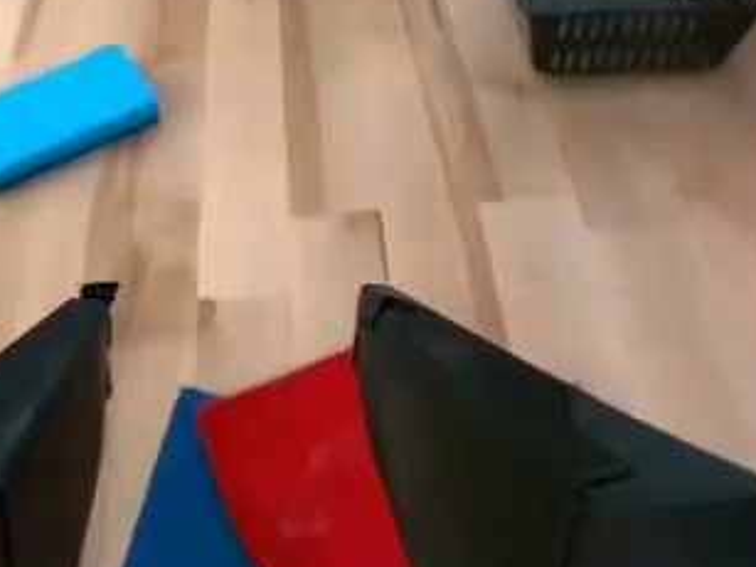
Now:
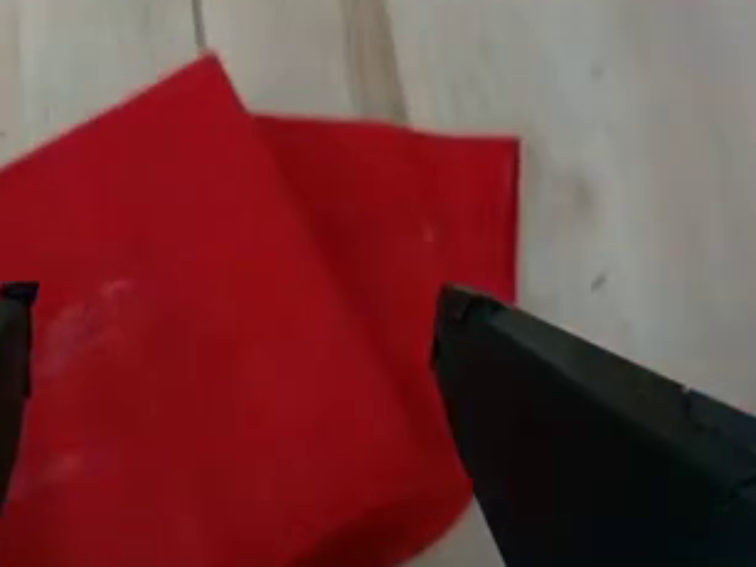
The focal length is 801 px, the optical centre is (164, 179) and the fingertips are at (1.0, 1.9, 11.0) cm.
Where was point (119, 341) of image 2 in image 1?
[350, 467]
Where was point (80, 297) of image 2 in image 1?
[328, 441]
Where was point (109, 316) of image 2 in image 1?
[345, 453]
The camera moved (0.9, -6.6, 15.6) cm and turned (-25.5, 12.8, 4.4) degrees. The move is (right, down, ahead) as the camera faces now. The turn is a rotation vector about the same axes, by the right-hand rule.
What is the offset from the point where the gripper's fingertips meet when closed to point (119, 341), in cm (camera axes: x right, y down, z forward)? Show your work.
In image 1: (350, 467)
Lens distortion: small
With the camera's turn undone = (350, 467) rotated by (25.5, -12.8, -4.4) degrees = (167, 88)
Shift in y = 88 - 341 = -253 px
Pixels from centre = 88 - 179 = -91 px
Depth = (focal length * move down - pixels from centre * move ahead) / shift = (801 * (-6.6) - (-91) * 15.6) / (-253) = (-5286.6 - (-1419.6)) / (-253) = -3867 / (-253) = 15.3 cm
Right of the camera = (x - centre x) * depth / focal length = (119 - 164) * 15.3 / 801 = -0.9 cm
Down from the camera = (y - centre y) * depth / focal length = (341 - 179) * 15.3 / 801 = 3.1 cm
Offset = (right, down, depth) - fingertips = (-0.9, 3.1, 15.3) - (1.0, 1.9, 11.0) = (-1.9, 1.2, 4.3) cm
Would closing now pinch that exact spot? no
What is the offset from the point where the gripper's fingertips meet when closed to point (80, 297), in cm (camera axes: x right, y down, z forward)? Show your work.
In image 1: (328, 441)
Lens distortion: small
With the camera's turn undone = (328, 441) rotated by (25.5, -12.8, -4.4) degrees = (146, 67)
Shift in y = 67 - 297 = -230 px
Pixels from centre = 67 - 179 = -112 px
Depth = (focal length * move down - pixels from centre * move ahead) / shift = (801 * (-6.6) - (-112) * 15.6) / (-230) = (-5286.6 - (-1747.2)) / (-230) = -3539.4 / (-230) = 15.4 cm
Right of the camera = (x - centre x) * depth / focal length = (80 - 164) * 15.4 / 801 = -1.6 cm
Down from the camera = (y - centre y) * depth / focal length = (297 - 179) * 15.4 / 801 = 2.3 cm
Offset = (right, down, depth) - fingertips = (-1.6, 2.3, 15.4) - (1.0, 1.9, 11.0) = (-2.6, 0.4, 4.4) cm
Would closing now pinch that exact spot? no
